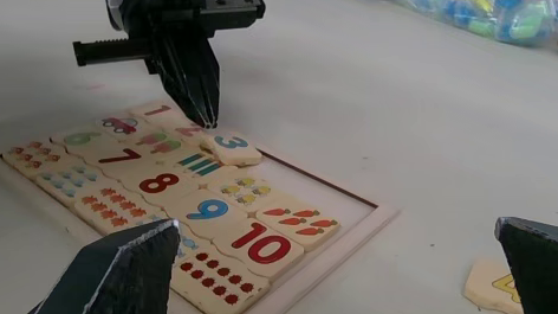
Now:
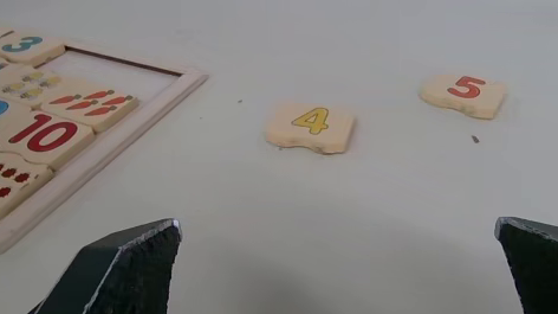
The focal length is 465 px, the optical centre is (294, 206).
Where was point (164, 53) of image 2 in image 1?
[357, 180]
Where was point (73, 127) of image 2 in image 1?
[287, 243]
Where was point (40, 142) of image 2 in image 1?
[259, 253]
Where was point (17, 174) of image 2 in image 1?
[242, 283]
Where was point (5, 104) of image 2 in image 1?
[225, 206]
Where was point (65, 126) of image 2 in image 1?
[279, 240]
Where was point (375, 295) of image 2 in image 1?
out of view
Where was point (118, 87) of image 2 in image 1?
[322, 208]
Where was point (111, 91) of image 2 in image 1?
[317, 212]
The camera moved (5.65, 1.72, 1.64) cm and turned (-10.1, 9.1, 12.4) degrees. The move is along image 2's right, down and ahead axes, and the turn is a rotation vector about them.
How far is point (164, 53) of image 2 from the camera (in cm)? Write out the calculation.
Match in image 1: (357, 180)
Lens distortion: small
With the camera's turn undone = (357, 180) rotated by (10.1, -9.1, -12.4) degrees = (268, 92)
Shift in x = 268 - 164 = 104 px
Pixels from centre = 268 - 294 = -26 px
Depth = (focal length × move right - pixels from centre × move ahead) / shift = (465 × 5.65 - (-26) × 1.64) / 104 = (2627.25 - (-42.64)) / 104 = 2669.89 / 104 = 25.7 cm
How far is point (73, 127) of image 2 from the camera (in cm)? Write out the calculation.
Match in image 1: (287, 243)
Lens distortion: small
With the camera's turn undone = (287, 243) rotated by (10.1, -9.1, -12.4) degrees = (212, 170)
Shift in x = 212 - 73 = 139 px
Pixels from centre = 212 - 294 = -82 px
Depth = (focal length × move right - pixels from centre × move ahead) / shift = (465 × 5.65 - (-82) × 1.64) / 139 = (2627.25 - (-134.48)) / 139 = 2761.73 / 139 = 19.9 cm
